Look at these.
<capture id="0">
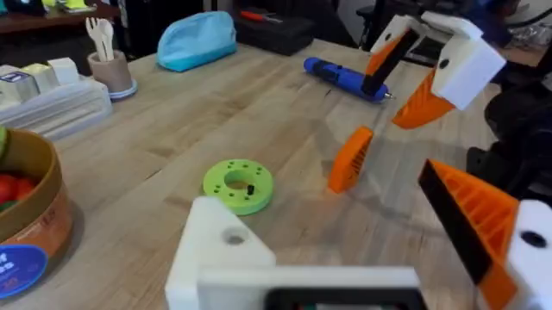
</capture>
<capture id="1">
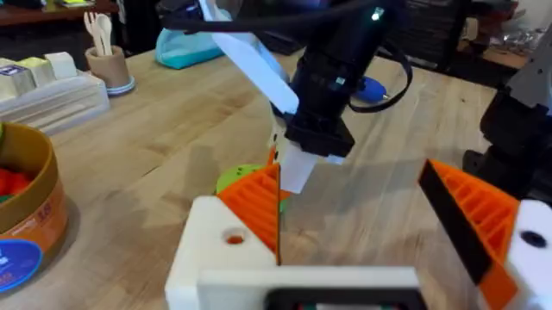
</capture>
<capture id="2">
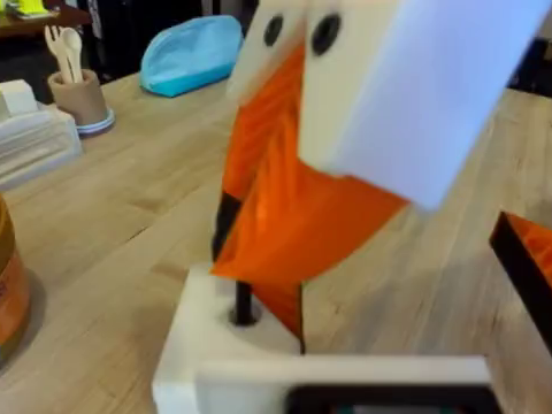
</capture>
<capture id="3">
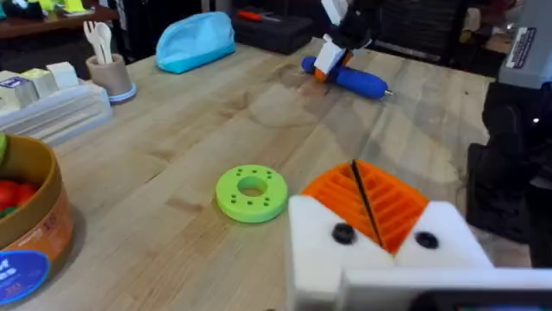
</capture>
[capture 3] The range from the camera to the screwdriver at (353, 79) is six hundred forty-six millimetres.
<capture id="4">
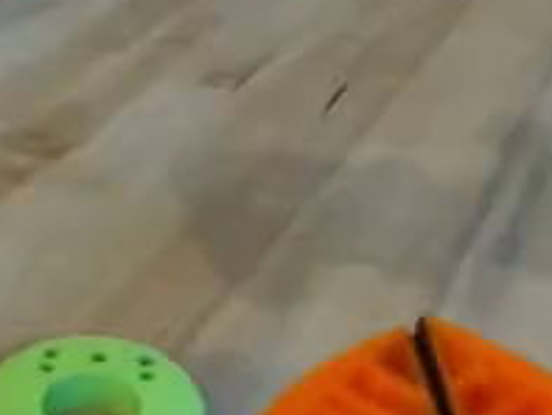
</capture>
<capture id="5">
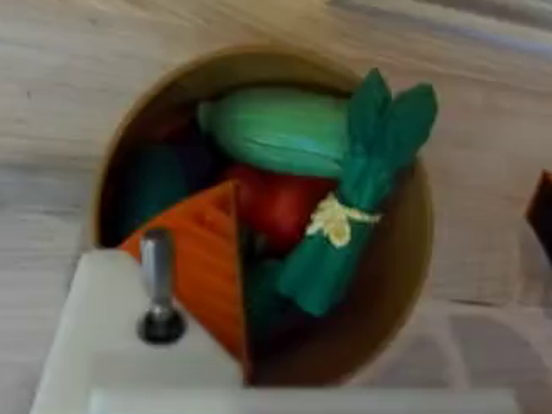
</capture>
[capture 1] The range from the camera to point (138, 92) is five hundred seventy-six millimetres.
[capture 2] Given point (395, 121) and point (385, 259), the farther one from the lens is point (385, 259).
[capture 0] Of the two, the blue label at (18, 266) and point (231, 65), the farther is point (231, 65).
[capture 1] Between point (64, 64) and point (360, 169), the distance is four hundred sixty-nine millimetres.
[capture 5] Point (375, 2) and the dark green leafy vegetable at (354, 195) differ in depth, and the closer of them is the dark green leafy vegetable at (354, 195).
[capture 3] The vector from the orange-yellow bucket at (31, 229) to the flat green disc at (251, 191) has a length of two hundred twenty-five millimetres.
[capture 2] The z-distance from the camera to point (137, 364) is three hundred ten millimetres.
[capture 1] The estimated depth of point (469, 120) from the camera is six hundred forty-six millimetres.
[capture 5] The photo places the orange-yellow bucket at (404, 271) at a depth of two hundred sixty-two millimetres.
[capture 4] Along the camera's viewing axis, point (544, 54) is seven hundred ninety-three millimetres out.
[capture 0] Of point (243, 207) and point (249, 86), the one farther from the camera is point (249, 86).
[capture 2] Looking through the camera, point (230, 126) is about six hundred twenty millimetres away.
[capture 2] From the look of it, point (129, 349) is three hundred twenty millimetres from the camera.
